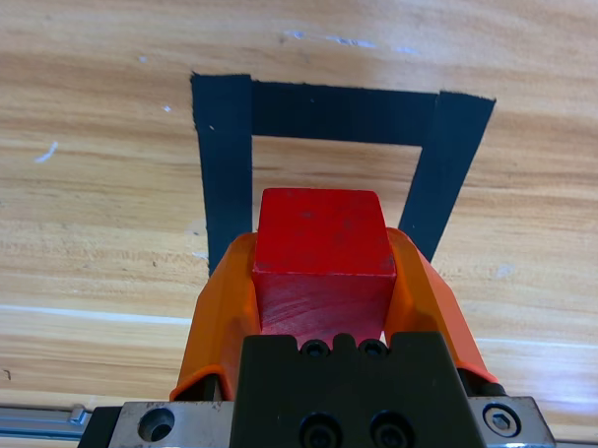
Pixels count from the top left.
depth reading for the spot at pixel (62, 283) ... 191 millimeters
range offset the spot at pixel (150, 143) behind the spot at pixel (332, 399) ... 76 millimeters
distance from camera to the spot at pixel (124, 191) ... 156 millimeters
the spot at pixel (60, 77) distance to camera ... 128 millimeters
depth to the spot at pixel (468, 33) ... 118 millimeters
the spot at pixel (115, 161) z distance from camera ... 148 millimeters
